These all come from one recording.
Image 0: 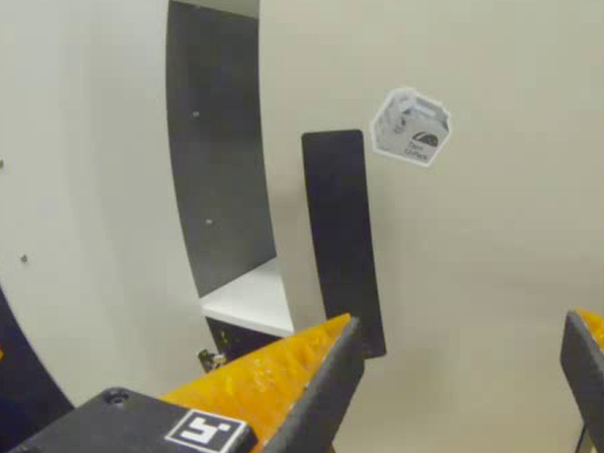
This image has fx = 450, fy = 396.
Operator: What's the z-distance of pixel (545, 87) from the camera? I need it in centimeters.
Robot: Depth: 24.5 cm.
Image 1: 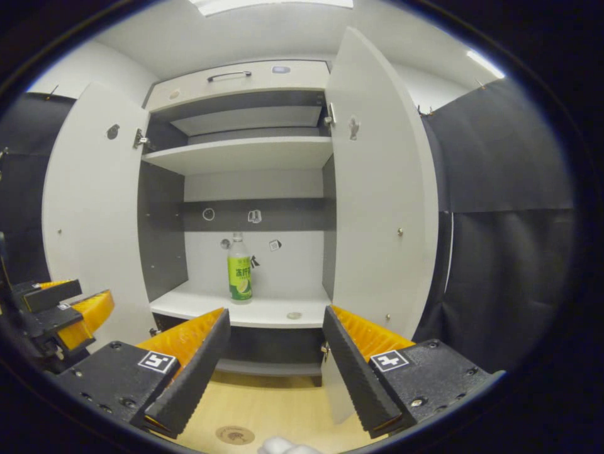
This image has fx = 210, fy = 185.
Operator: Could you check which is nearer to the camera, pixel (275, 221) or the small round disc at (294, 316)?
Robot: Looks like the small round disc at (294, 316).
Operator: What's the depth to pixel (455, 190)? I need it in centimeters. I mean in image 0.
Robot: Roughly 28.1 cm.
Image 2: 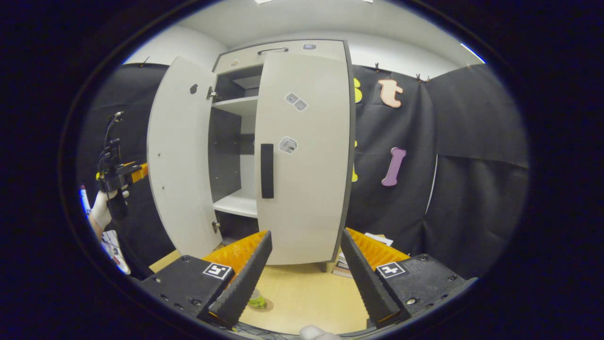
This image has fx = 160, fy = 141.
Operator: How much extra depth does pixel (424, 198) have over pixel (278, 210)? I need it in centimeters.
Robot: Something like 43.9 cm.
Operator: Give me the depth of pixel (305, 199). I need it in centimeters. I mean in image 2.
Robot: The camera is 42.0 cm from pixel (305, 199).
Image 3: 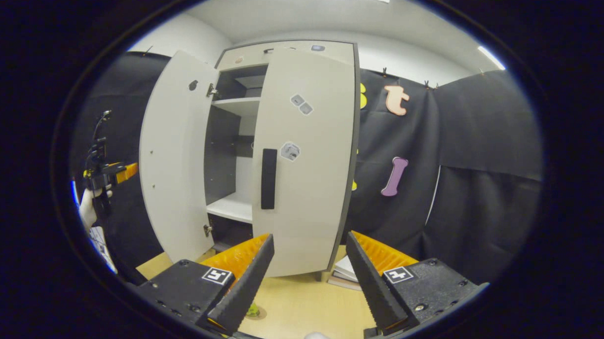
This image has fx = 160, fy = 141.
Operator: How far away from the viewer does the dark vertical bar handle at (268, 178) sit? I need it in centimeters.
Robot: The dark vertical bar handle at (268, 178) sits about 35.3 cm away.
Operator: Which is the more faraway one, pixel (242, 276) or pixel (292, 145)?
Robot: That's pixel (292, 145).
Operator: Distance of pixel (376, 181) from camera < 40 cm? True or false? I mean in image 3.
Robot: false
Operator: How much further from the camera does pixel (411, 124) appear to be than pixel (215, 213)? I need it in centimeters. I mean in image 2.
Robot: 27.6 cm farther.
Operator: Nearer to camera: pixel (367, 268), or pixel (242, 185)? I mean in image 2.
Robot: Pixel (367, 268), I think.
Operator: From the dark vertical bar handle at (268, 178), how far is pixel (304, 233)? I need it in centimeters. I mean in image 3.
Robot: It's about 21.0 cm.
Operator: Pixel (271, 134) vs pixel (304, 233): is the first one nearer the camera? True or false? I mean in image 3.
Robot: true
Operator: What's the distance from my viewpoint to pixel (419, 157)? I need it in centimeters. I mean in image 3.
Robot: Roughly 86.1 cm from the viewpoint.
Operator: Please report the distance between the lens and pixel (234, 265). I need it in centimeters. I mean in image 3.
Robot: 8.1 cm or so.
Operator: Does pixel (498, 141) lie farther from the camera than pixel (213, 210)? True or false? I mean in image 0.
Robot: false
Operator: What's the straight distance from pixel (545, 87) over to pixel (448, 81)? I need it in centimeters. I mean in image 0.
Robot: 7.0 cm
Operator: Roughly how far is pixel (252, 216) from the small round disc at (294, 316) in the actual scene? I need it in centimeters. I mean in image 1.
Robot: I get 39.1 cm.
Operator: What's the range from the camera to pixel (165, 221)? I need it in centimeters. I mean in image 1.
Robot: I'd say 50.7 cm.
